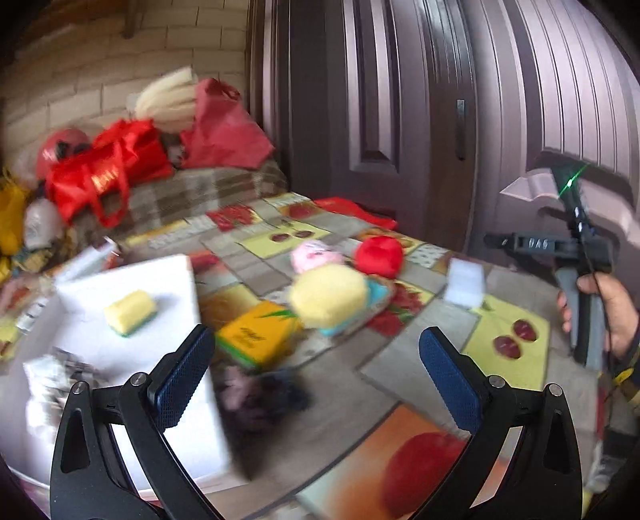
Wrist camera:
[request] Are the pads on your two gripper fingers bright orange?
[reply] No, they are dark blue.
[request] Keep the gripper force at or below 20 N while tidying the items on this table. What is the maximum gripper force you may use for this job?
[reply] The maximum gripper force is 20 N.
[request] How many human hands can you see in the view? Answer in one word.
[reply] One
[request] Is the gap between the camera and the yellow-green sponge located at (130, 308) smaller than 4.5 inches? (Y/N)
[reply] N
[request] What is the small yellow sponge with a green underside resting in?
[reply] It is resting in the white tray.
